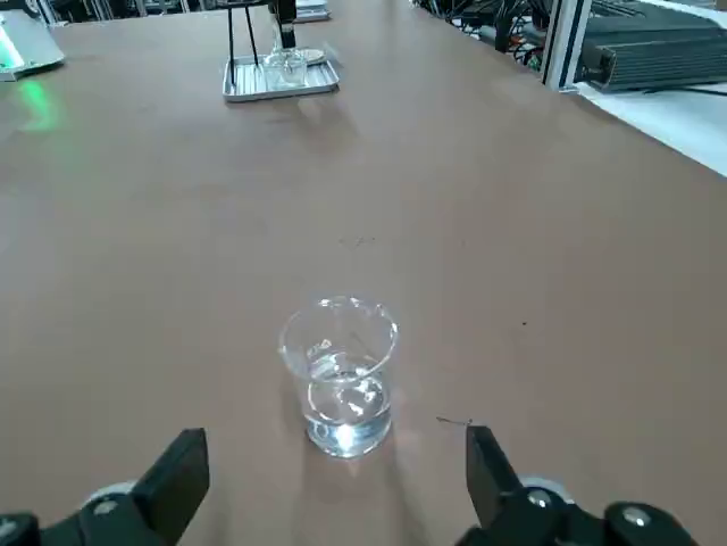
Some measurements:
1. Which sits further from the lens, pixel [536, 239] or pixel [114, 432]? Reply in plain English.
Of pixel [114, 432] and pixel [536, 239], the more remote from the camera is pixel [536, 239].
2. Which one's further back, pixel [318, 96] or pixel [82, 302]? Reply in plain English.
Of the two, pixel [318, 96] and pixel [82, 302], the farther is pixel [318, 96].
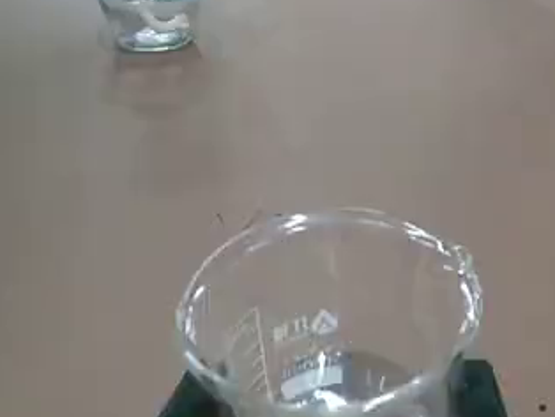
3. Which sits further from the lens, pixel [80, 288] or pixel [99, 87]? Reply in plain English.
Of pixel [99, 87] and pixel [80, 288], the more remote from the camera is pixel [99, 87].
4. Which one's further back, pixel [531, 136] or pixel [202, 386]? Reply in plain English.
Of the two, pixel [531, 136] and pixel [202, 386], the farther is pixel [531, 136].
